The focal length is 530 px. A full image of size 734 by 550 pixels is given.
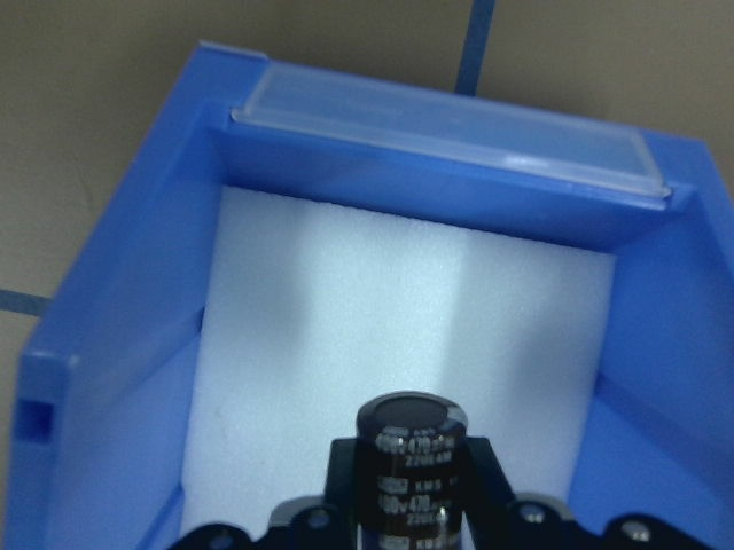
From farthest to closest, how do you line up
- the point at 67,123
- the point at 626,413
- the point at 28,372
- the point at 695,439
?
1. the point at 67,123
2. the point at 626,413
3. the point at 695,439
4. the point at 28,372

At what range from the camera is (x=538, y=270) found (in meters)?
0.239

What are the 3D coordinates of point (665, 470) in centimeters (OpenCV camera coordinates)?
(11.1, 7.5, 20.0)

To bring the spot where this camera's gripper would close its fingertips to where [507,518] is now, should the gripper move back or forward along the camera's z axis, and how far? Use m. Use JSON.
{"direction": "back", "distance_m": 0.050}

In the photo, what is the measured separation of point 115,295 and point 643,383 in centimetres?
19.9

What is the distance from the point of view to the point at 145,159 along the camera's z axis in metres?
0.173

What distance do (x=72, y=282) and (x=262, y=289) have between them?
9.7cm

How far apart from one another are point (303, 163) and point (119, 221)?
7.3 cm

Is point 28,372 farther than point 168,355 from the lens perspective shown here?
No

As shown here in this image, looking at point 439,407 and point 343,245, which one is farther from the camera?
point 343,245

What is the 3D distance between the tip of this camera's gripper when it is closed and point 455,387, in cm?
8.7

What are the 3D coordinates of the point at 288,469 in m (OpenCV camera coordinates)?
(-0.040, 0.092, 0.245)

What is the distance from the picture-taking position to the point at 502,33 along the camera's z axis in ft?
0.824

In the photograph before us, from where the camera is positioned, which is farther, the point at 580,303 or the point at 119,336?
the point at 580,303

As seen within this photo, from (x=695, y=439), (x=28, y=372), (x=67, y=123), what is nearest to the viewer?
(x=28, y=372)

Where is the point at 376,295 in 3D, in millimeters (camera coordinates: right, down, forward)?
(1, 11, 237)

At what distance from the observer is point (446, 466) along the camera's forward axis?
5.30 inches

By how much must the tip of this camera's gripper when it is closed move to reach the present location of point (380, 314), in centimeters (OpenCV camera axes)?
(-0.8, -4.1, 7.8)

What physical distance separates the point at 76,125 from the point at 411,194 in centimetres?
16.6

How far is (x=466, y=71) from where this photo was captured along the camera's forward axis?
0.253 m

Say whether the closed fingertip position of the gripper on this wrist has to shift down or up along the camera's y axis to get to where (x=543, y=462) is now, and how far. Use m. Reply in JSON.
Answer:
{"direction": "down", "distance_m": 0.030}

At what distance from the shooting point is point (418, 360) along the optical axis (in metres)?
0.240

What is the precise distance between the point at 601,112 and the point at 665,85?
35mm

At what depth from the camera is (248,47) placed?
249 mm

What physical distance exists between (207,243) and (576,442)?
193 mm

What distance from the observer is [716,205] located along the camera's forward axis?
19.5cm

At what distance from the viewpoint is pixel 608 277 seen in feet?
0.793
